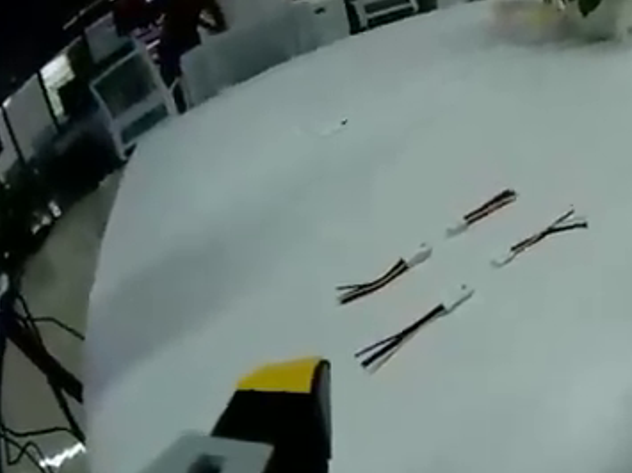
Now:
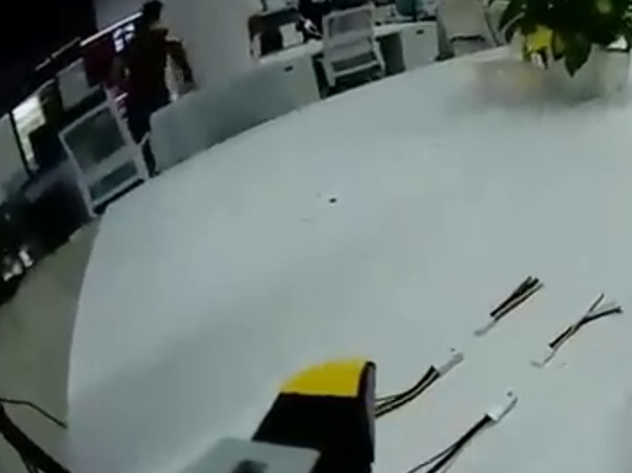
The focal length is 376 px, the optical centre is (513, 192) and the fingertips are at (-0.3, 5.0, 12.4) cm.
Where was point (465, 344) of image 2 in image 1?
[436, 241]
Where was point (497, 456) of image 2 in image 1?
[447, 342]
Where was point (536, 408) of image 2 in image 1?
[491, 302]
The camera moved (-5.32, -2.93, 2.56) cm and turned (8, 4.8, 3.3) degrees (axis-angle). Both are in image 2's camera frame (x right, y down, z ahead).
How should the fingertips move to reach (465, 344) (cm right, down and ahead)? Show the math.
Same point in image 1: (436, 241)
Lens distortion: small
With the camera's turn undone = (436, 241) rotated by (-8, -4.8, -3.3) degrees = (404, 303)
Disparity in x = 404 - 465 = -61 px
Pixels from centre = 404 - 513 = -109 px
Depth = (focal length * move right - pixels from centre * move ahead) / disparity = (376 * (-5.32) - (-109) * 2.56) / (-61) = (-2000.32 - (-279.04)) / (-61) = -1721.28 / (-61) = 28.2 cm
Right of the camera: about -3.8 cm
Down from the camera: about 12.1 cm
From the fingertips = (right, down, depth) - fingertips = (-3.8, 12.1, 28.2) - (-0.3, 5.0, 12.4) = (-3.5, 7.1, 15.8) cm
Would the fingertips close on that exact spot? no
